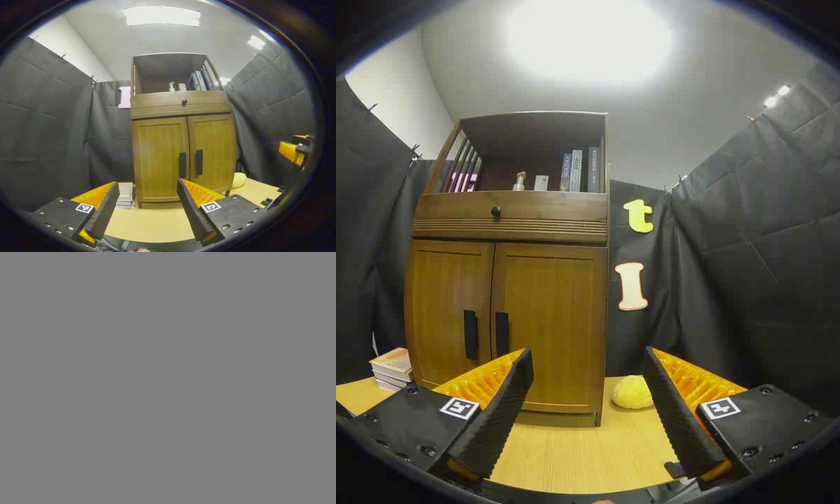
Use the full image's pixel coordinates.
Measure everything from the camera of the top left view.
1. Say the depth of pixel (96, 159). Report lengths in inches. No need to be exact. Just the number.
39
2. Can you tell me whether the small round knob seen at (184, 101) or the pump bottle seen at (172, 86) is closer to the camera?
small round knob
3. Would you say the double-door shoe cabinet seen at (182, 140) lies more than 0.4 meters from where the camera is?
Yes
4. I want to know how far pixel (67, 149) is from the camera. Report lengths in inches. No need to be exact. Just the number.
27
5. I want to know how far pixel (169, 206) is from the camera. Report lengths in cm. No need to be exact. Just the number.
56
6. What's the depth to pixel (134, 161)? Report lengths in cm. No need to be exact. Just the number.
54
